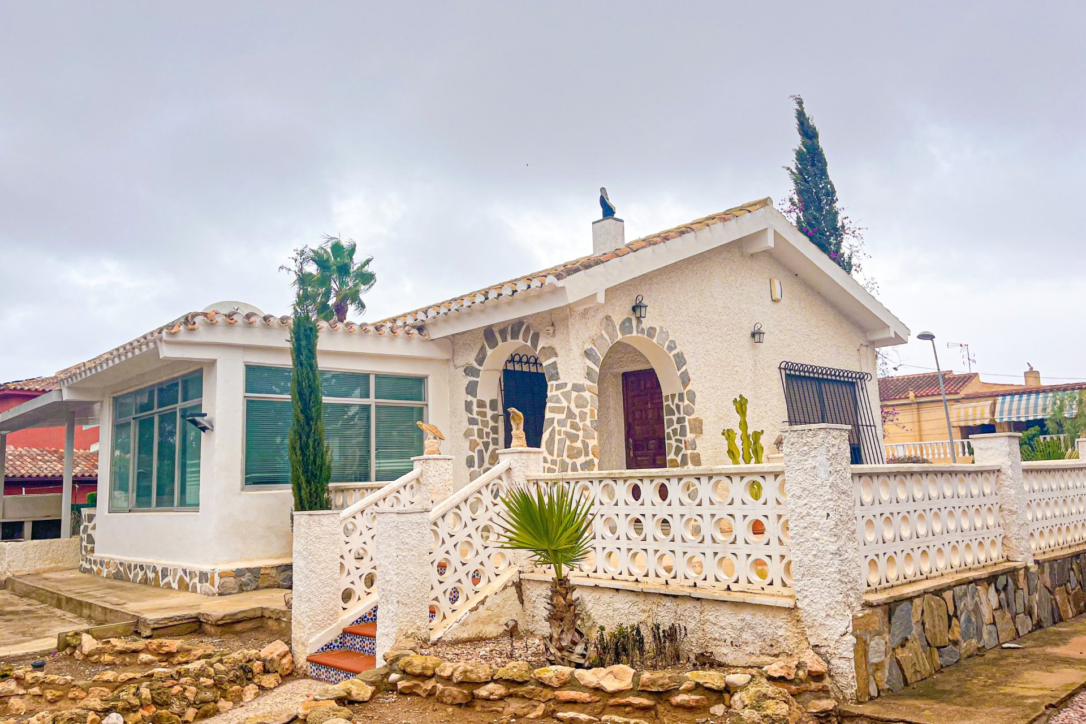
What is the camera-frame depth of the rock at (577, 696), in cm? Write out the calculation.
Opposite edges: (554, 696), (600, 697)
True span across the view ≈ 29.6 cm
Span in the image = √((600 - 554)² + (697 - 696)²) = 46 px
Focal length ≈ 780 px
Depth = focal length · true span / span in the image = 780 · 29.6 / 46 = 501.9 cm
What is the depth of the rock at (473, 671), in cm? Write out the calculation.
Opposite edges: (452, 671), (495, 671)
True span across the view ≈ 29.9 cm
Span in the image = 495 - 452 = 43 px
Depth = focal length · true span / span in the image = 780 · 29.9 / 43 = 542.4 cm
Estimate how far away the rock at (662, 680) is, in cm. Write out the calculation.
Opposite edges: (639, 681), (686, 680)
True span across the view ≈ 30.2 cm
Span in the image = √((686 - 639)² + (681 - 680)²) = 47 px
Depth = focal length · true span / span in the image = 780 · 30.2 / 47 = 501.2 cm
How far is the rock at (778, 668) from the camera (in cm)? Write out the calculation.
Opposite edges: (762, 668), (796, 673)
True span across the view ≈ 20.7 cm
Span in the image = √((796 - 762)² + (673 - 668)²) = 34 px
Depth = focal length · true span / span in the image = 780 · 20.7 / 34 = 474.9 cm
